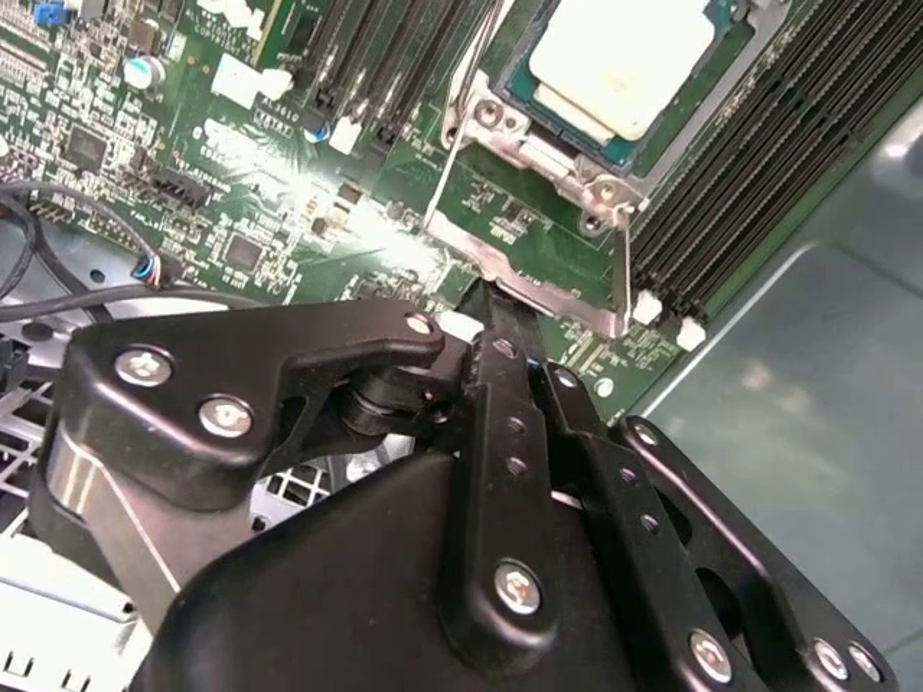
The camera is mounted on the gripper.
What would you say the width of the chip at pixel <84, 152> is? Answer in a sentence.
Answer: The width across the chip at pixel <84, 152> works out to 12 millimeters.
